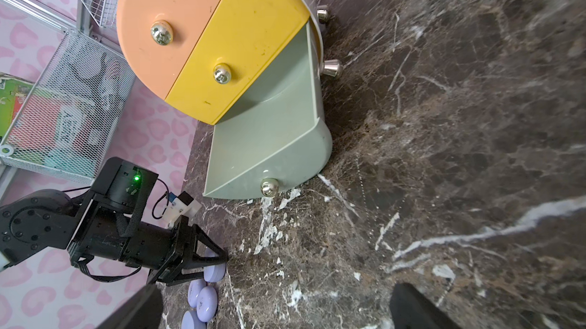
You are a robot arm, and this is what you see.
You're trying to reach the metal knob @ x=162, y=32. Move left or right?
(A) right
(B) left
B
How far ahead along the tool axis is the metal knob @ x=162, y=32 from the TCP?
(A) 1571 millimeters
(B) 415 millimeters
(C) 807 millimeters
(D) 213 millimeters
D
